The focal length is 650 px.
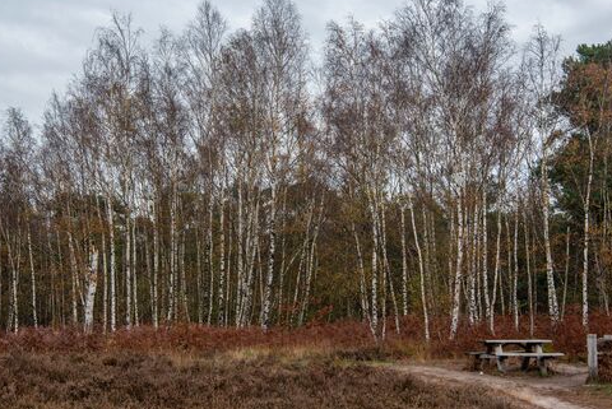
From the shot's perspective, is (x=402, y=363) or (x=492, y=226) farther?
(x=492, y=226)

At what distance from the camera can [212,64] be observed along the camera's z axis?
993 inches

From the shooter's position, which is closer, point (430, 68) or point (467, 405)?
point (467, 405)

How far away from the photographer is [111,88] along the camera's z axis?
77.6 feet

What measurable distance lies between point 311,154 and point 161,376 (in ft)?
52.2

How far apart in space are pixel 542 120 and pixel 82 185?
64.1ft

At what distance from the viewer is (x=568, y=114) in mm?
22979

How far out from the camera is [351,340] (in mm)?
21591

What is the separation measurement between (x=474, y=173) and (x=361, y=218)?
569cm

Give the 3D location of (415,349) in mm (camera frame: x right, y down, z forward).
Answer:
(3283, 4376, 19387)

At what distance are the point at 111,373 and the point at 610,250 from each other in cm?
1738

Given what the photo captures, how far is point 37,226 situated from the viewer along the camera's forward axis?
123 ft

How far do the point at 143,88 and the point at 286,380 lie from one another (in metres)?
16.2

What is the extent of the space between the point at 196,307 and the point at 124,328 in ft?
48.9

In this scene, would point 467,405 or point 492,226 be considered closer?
point 467,405

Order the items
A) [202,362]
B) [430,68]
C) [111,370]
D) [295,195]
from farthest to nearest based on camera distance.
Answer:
[295,195], [430,68], [202,362], [111,370]

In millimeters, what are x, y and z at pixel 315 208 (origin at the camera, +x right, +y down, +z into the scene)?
(491, 197, 33095)

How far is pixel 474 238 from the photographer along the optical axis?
847 inches

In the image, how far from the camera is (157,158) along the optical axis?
86.8 ft

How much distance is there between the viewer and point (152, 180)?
27692mm

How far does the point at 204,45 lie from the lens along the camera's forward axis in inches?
1002

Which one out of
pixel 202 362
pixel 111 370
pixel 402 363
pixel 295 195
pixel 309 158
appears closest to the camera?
pixel 111 370

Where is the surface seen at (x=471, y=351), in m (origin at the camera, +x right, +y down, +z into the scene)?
(4.74, 4.21, 18.48)
